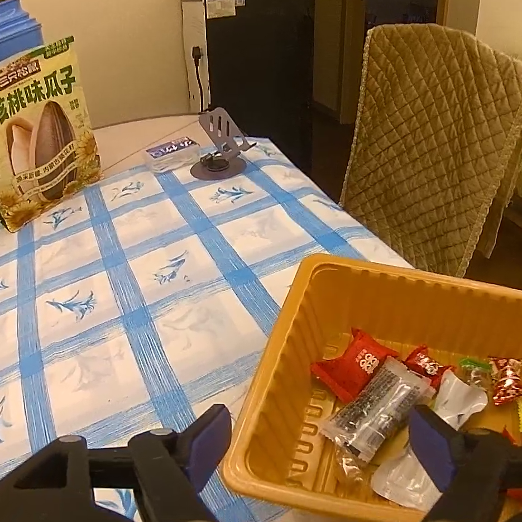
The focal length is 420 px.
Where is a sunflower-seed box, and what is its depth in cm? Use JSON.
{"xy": [31, 137], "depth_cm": 45.6}
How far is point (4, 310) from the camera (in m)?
0.388
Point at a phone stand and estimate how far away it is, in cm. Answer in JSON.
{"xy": [218, 145], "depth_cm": 55.7}
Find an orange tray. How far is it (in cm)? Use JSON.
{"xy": [443, 285], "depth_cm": 33.9}
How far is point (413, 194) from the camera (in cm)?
90.4
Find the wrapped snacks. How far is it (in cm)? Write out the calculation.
Position in the image: (376, 405)
Endpoints: (360, 392), (397, 428)
Size in the image = sqrt((397 - 360)^2 + (428 - 392)^2) = 52 px
Real size: about 3.9 cm
Distance from the camera = focal length * real size / size in the image = 420 * 3.9 / 52 = 31.5 cm
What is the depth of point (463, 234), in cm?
82.9
